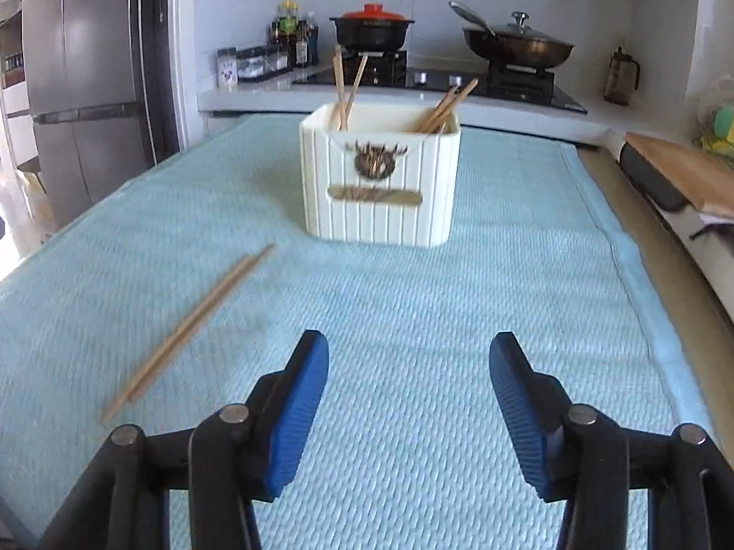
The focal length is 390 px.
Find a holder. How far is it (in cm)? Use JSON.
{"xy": [380, 177], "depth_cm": 37.8}
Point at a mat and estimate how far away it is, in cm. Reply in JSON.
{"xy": [509, 304], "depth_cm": 34.9}
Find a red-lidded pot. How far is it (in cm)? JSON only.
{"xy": [371, 26], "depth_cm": 96.2}
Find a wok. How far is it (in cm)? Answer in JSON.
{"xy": [518, 45], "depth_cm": 87.4}
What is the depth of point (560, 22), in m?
1.13
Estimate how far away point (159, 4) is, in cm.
69.7
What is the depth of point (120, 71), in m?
0.82
